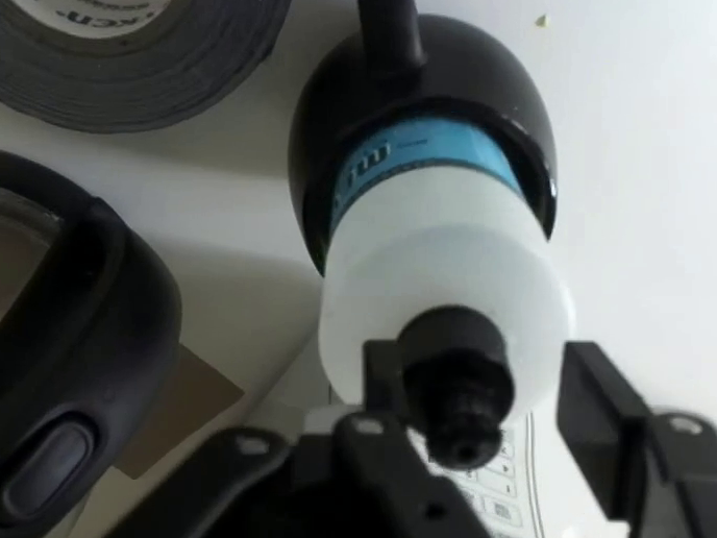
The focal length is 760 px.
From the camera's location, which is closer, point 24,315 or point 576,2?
point 24,315

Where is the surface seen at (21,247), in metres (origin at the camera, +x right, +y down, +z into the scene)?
(-0.151, -0.009, 0.339)

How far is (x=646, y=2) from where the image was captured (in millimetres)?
337

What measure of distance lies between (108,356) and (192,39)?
5.07 inches

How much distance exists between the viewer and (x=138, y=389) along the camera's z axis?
234mm

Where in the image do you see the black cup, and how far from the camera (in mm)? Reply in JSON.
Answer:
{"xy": [475, 69], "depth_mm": 272}

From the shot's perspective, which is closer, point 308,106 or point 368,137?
point 368,137

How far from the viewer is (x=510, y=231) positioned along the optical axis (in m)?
0.20

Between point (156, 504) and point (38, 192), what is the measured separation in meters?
0.28

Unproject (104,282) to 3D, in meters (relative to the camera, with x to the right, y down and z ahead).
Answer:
(-0.086, 0.005, 0.257)

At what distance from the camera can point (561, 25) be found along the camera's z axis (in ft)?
1.12

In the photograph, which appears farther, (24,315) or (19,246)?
(19,246)

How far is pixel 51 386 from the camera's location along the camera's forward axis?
0.22m

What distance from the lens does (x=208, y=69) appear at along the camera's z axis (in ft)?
0.98

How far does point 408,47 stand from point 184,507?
0.19 metres

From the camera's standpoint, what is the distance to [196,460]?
4.49 inches

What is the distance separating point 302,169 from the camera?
10.76 inches

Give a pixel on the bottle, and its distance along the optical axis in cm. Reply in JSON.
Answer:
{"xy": [443, 251], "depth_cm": 19.2}

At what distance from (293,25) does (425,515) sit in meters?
0.28
